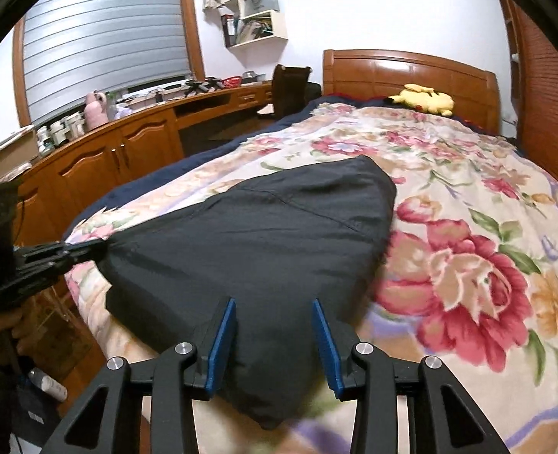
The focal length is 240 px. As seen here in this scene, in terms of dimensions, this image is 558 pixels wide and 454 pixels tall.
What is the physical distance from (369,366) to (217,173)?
0.616 metres

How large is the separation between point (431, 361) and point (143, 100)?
1978 mm

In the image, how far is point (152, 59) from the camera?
1.457 metres

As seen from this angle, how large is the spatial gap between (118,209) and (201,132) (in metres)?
1.352

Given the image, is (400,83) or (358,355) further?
(400,83)

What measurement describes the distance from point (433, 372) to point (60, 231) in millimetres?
1416

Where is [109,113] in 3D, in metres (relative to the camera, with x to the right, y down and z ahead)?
(-1.108, -0.791, 1.232)

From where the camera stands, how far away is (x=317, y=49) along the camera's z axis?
1.693 m

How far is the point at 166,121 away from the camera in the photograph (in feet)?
4.283

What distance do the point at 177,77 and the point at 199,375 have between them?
2.287 meters

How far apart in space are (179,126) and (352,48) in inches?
57.99

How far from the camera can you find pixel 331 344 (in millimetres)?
84

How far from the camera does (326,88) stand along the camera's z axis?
178.4 cm

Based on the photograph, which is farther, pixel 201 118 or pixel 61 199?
pixel 201 118

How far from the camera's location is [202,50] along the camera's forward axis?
70.43 inches

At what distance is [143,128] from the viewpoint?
118.7 centimetres

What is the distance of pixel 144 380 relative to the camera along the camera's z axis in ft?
0.202

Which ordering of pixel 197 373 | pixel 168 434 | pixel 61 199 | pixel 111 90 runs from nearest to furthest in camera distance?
pixel 168 434 → pixel 197 373 → pixel 61 199 → pixel 111 90

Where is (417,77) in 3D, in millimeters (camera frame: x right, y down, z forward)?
(1036, -1144, 1384)

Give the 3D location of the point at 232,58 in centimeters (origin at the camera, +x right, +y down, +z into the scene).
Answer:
(-45.2, -175.2, 208.9)

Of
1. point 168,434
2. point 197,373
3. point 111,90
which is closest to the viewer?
point 168,434

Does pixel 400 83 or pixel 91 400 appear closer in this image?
pixel 91 400

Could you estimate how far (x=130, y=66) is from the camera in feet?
4.332
